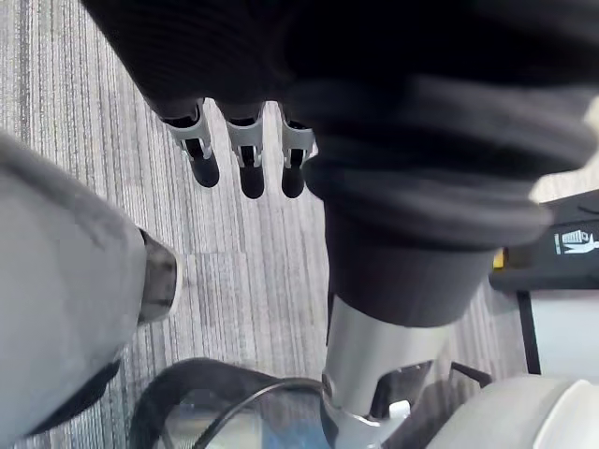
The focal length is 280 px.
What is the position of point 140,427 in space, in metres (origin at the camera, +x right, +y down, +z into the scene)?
(-0.217, 0.255, 0.369)

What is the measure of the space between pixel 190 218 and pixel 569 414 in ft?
2.350

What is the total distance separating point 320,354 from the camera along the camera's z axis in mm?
579

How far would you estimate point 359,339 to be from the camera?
7.2cm

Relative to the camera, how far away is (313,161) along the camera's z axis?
0.061 metres

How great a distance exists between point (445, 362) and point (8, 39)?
3.756 ft

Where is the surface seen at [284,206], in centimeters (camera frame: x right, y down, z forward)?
(-4.7, -5.4, 58.1)

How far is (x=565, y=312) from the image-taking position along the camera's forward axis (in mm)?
1190

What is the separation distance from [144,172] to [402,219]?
475 mm

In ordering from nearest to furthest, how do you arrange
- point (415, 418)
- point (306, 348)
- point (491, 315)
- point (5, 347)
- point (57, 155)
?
point (5, 347)
point (57, 155)
point (306, 348)
point (415, 418)
point (491, 315)

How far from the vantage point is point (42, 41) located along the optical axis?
1.260 ft

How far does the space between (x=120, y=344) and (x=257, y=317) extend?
0.394 m

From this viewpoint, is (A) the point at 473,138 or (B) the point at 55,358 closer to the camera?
(A) the point at 473,138

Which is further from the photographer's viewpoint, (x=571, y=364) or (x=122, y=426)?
(x=571, y=364)

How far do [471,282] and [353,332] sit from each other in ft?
0.098

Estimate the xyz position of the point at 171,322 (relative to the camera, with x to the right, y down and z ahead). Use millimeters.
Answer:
(-204, 135, 427)

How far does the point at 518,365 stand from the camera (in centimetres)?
117.3

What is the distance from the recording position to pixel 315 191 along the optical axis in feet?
0.205

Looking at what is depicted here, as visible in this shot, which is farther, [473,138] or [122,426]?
[122,426]

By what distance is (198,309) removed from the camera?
0.452 meters

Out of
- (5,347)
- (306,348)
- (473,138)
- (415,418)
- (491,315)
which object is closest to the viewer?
(473,138)

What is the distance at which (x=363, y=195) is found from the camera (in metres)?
0.054

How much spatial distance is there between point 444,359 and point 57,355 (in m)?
0.960
